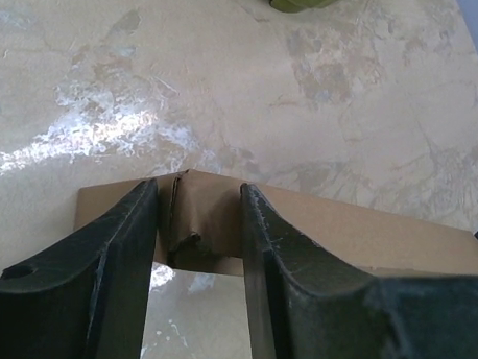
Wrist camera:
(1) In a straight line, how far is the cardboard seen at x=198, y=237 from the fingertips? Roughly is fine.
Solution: ~2 centimeters.
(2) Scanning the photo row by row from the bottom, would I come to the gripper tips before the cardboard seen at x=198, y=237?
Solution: No.
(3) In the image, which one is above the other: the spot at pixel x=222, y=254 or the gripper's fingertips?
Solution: The gripper's fingertips.
